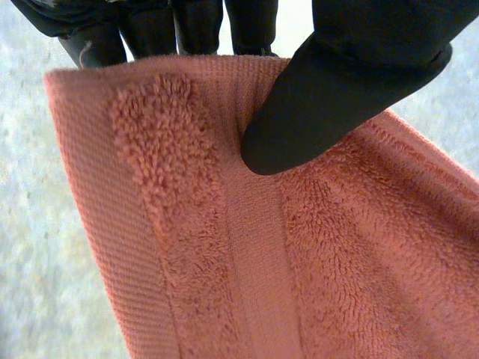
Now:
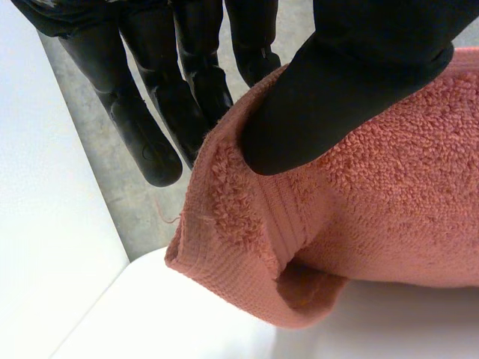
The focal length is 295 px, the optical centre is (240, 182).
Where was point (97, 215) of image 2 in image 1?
out of view
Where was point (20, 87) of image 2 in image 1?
out of view
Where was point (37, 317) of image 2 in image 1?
out of view
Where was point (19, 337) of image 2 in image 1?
out of view
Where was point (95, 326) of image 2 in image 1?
out of view
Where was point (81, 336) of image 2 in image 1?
out of view
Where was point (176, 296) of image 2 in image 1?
out of view
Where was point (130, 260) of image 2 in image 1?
out of view
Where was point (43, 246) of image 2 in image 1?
out of view
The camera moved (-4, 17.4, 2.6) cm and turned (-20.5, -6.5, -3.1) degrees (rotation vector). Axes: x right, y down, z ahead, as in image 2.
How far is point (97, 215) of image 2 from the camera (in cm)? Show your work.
In image 1: out of view, so can't triangulate
Depth ≈ 59.7 cm
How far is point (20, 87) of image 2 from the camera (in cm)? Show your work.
In image 1: out of view, so can't triangulate
Depth ≈ 51.5 cm
